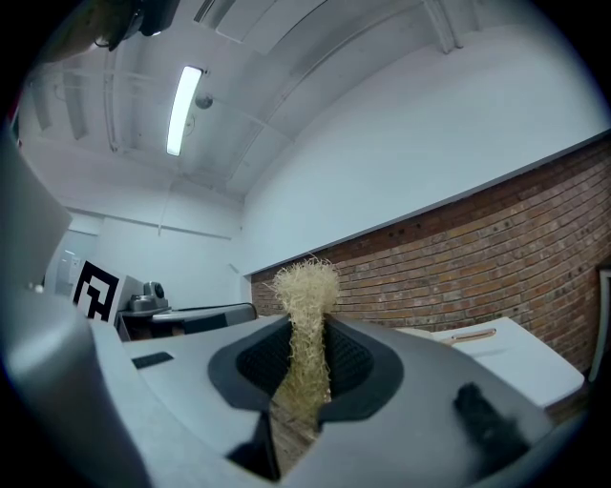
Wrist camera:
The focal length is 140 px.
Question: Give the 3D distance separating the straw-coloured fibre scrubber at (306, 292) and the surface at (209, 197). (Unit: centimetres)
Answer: 335.2 cm

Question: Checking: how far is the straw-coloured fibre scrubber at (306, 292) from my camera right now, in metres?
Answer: 0.097 m

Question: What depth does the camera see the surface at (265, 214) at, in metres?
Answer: 2.139 m

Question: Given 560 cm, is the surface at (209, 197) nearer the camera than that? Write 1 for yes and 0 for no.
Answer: 1

